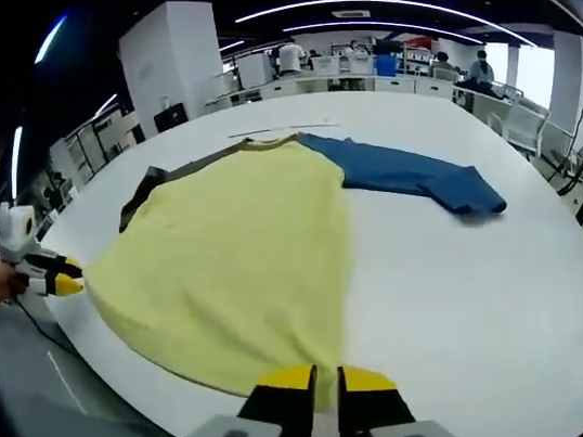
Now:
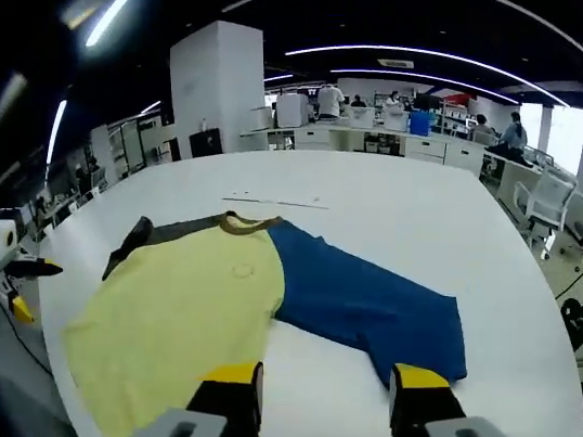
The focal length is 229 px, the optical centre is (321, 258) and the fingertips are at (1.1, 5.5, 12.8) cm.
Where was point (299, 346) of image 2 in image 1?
[375, 203]
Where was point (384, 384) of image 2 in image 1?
[455, 212]
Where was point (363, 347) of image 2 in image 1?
[425, 194]
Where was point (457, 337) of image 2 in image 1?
[487, 187]
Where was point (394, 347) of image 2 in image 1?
[448, 191]
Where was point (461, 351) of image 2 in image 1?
[494, 194]
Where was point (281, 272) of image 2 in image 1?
[329, 162]
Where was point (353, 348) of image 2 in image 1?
[418, 196]
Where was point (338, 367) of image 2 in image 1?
[415, 208]
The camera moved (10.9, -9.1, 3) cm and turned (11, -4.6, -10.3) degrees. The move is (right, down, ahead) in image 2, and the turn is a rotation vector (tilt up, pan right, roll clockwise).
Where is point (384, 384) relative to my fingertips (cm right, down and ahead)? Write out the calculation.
Same point in image 1: (455, 212)
Lens distortion: too large to triangulate
Depth by eye ≈ 17.7 cm
Right of the camera ≈ 5.6 cm
Down from the camera ≈ 11.2 cm
From the fingertips = (right, down, depth) - fingertips = (5.6, 11.2, 17.7) - (1.1, 5.5, 12.8) = (4.5, 5.7, 4.9) cm
If I closed now, would that point be between the fingertips? no
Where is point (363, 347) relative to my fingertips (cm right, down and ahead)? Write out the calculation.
Same point in image 1: (425, 194)
Lens distortion: too large to triangulate
Depth by eye ≈ 21.0 cm
Right of the camera ≈ 4.1 cm
Down from the camera ≈ 8.7 cm
From the fingertips = (right, down, depth) - fingertips = (4.1, 8.7, 21.0) - (1.1, 5.5, 12.8) = (3.0, 3.2, 8.2) cm
If I closed now, would that point be between the fingertips? no
